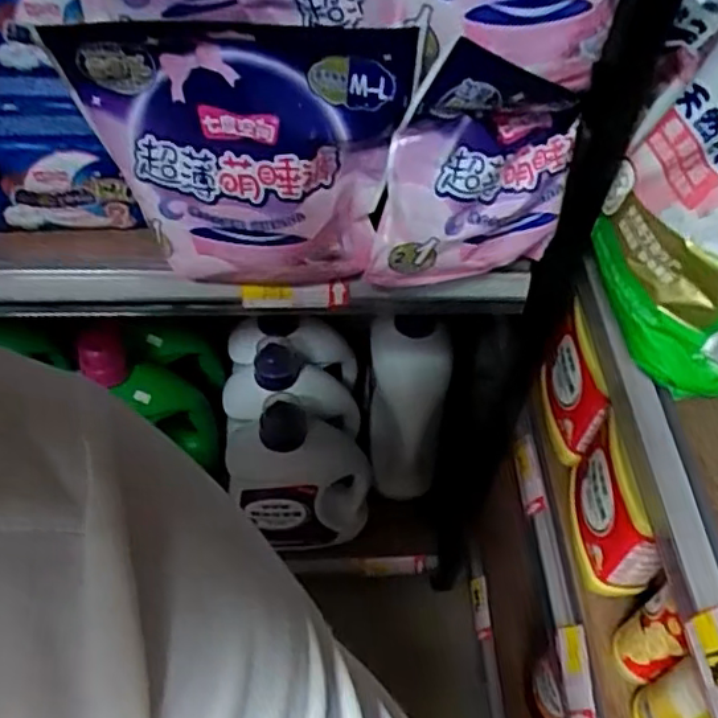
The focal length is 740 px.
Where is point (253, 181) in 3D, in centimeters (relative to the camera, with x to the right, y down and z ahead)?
(-7.6, -12.7, 52.9)

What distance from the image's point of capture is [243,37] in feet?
1.509

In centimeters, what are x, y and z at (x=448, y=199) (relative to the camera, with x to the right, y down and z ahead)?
(6.7, -11.9, 55.1)

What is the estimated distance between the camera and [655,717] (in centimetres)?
63.1

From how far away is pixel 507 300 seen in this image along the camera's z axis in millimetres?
687

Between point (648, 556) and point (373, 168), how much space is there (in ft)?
1.382

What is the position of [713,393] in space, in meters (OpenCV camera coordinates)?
(0.274, 0.027, 0.569)

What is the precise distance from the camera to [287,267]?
60.9 cm

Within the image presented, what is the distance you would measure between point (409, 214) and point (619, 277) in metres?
0.175

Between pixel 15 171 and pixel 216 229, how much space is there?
18.3cm

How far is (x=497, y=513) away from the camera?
1092 millimetres

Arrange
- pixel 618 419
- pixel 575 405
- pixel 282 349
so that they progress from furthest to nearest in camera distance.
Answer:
pixel 282 349 > pixel 575 405 > pixel 618 419

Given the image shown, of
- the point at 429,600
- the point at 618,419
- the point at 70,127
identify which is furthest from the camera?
the point at 429,600

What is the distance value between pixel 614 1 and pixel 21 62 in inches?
19.09

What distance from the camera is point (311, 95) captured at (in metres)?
0.495

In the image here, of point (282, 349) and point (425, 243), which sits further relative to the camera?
point (282, 349)

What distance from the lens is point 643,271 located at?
0.563 metres

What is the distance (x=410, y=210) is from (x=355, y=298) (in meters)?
0.139

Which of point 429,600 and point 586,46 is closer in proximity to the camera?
point 586,46

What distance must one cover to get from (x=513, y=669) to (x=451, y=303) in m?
0.620

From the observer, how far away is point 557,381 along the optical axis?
2.742ft

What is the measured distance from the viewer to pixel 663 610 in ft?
2.029

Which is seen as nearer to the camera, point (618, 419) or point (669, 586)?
point (669, 586)
